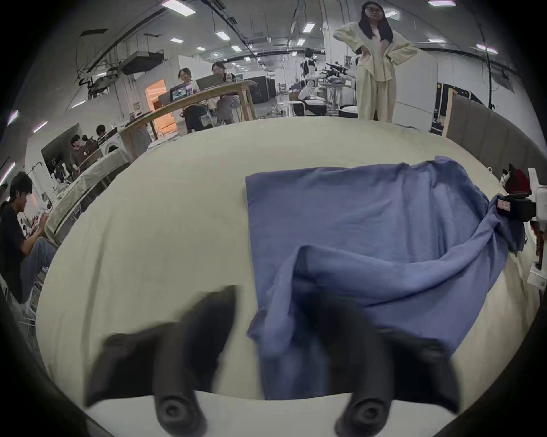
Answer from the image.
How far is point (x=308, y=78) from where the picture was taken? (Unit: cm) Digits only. 234
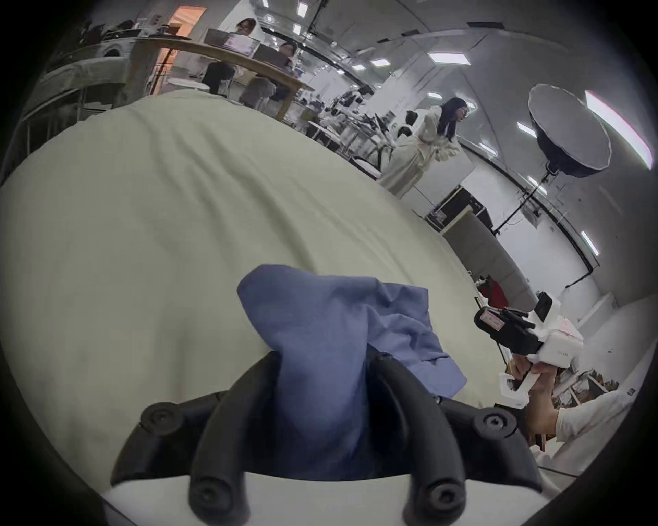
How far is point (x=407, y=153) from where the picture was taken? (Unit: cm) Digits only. 150
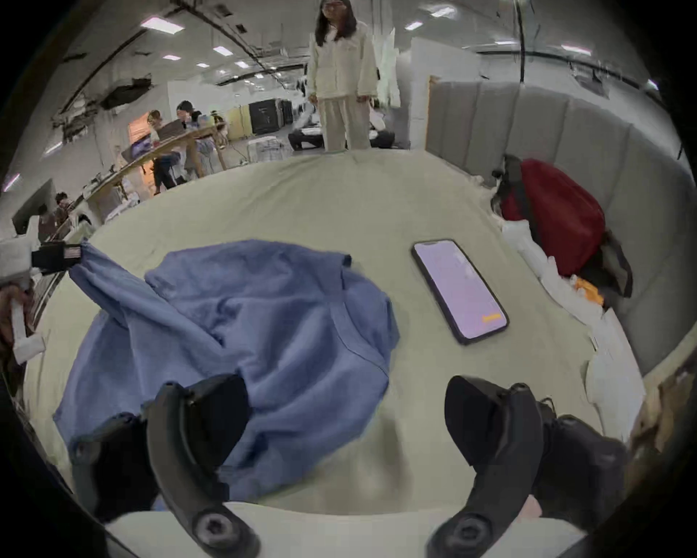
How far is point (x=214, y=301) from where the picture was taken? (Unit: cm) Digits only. 22
